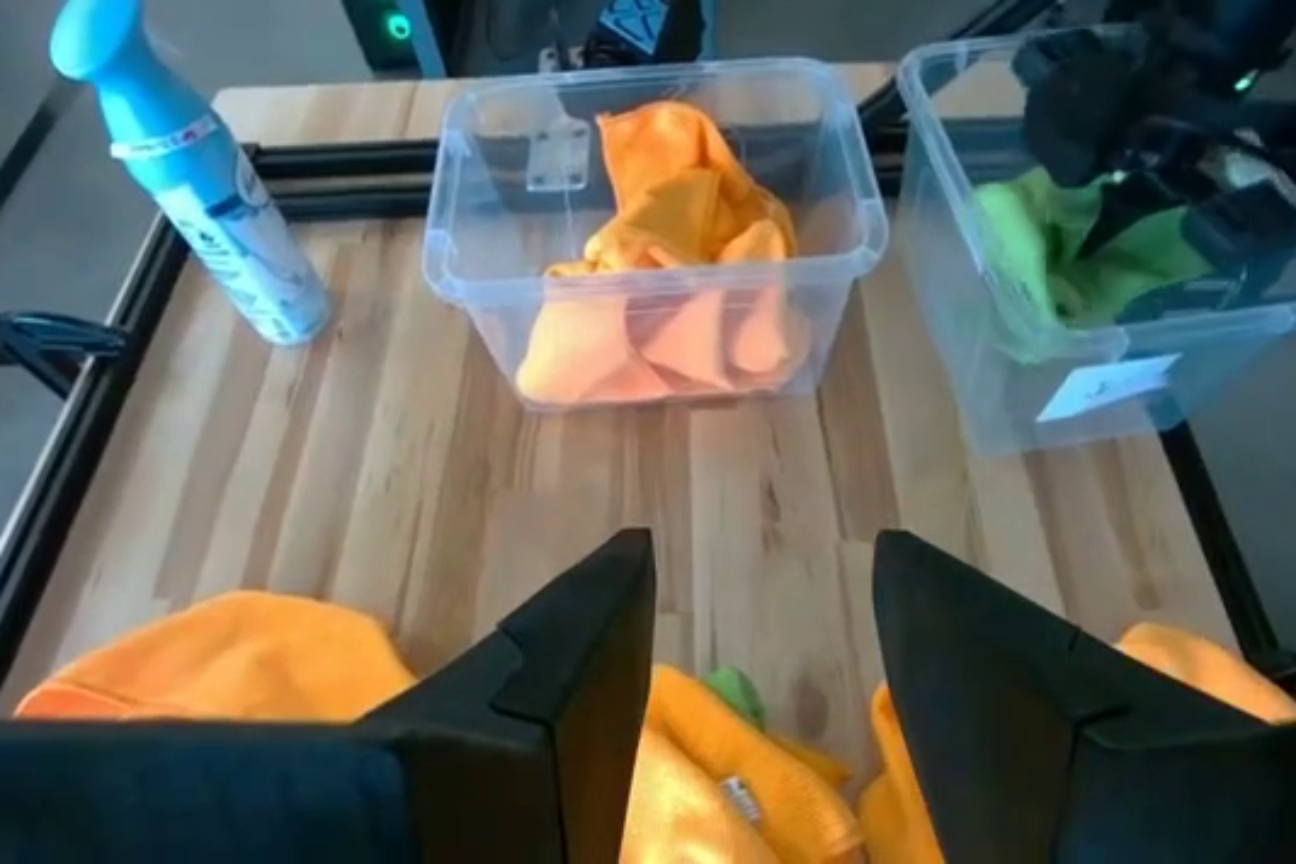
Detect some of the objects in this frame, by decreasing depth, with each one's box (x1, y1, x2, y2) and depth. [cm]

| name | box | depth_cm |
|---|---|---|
| clear plastic bin | [425, 58, 888, 393] | 56.7 |
| orange cloth | [515, 102, 811, 405] | 50.3 |
| orange cloth | [17, 592, 415, 721] | 42.8 |
| green cloth | [704, 665, 767, 731] | 41.7 |
| orange cloth | [621, 665, 862, 864] | 38.1 |

